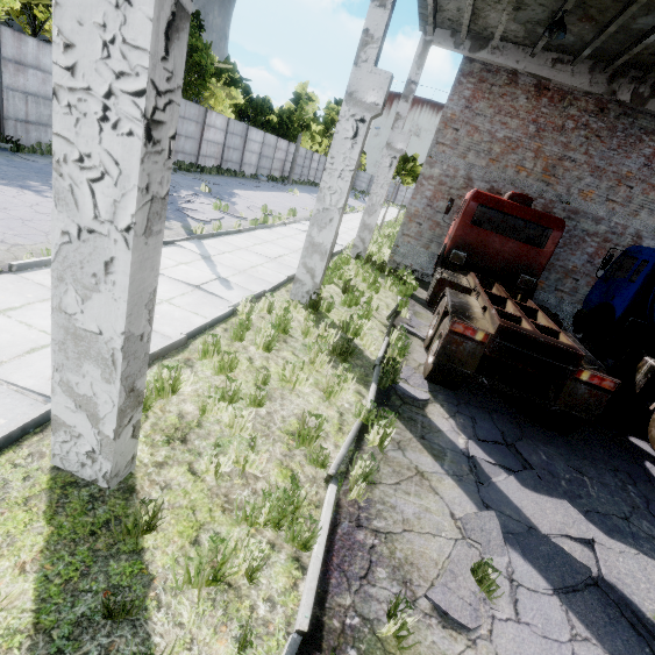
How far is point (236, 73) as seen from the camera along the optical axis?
32465 mm

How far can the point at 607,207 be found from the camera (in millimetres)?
13010

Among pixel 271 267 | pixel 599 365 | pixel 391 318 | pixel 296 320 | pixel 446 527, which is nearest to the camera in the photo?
pixel 446 527

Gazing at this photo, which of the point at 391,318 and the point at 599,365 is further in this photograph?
the point at 391,318

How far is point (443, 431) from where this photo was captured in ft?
18.5

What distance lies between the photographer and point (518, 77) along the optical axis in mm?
12553

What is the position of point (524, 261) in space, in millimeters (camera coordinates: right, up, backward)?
(5834, 1959, -10771)

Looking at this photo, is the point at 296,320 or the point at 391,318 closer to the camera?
the point at 296,320

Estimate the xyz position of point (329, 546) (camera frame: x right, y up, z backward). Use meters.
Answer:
(0.03, -2.01, -3.39)

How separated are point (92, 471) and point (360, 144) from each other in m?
6.92

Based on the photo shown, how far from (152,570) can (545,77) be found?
51.7 ft

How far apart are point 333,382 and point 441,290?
14.9 ft

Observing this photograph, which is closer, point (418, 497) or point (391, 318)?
point (418, 497)

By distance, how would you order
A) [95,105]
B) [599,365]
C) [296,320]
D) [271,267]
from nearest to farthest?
1. [95,105]
2. [599,365]
3. [296,320]
4. [271,267]

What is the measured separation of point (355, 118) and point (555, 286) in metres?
11.2

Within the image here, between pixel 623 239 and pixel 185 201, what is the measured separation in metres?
16.5

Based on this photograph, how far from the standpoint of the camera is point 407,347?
7553 mm

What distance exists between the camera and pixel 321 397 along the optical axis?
18.1 ft

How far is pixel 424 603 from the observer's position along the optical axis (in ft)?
10.3

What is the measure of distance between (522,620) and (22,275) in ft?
26.4

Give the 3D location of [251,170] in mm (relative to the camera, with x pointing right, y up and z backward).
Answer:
(-6411, 13486, -32540)

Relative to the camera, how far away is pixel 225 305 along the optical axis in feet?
24.4

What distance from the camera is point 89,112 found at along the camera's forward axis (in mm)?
2246
